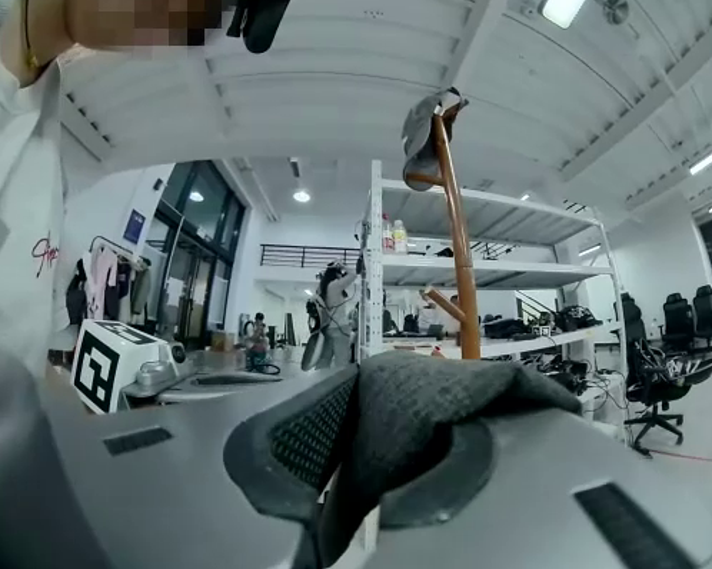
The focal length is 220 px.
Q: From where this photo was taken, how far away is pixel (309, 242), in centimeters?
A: Close to 689.5 cm.
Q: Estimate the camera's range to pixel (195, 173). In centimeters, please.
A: 378.4 cm, roughly.
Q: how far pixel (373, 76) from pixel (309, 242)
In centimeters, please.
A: Approximately 593.2 cm.
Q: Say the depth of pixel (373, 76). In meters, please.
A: The camera is 1.202 m from pixel (373, 76).
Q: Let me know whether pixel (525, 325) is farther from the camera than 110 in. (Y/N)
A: N
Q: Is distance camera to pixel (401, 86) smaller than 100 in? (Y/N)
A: Y
